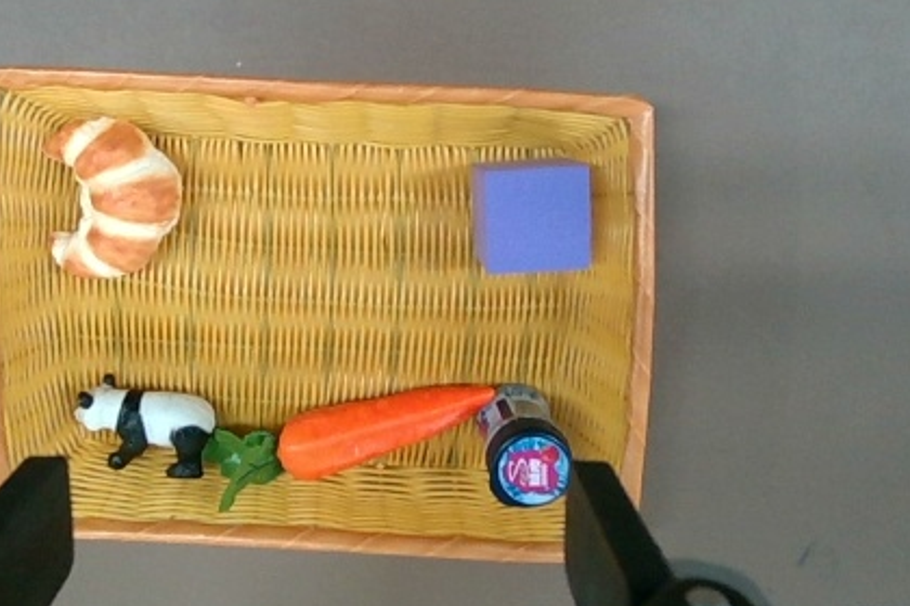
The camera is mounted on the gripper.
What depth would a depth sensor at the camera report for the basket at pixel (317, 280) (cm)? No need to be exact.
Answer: 55 cm
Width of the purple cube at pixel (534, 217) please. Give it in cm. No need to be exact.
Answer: 7 cm
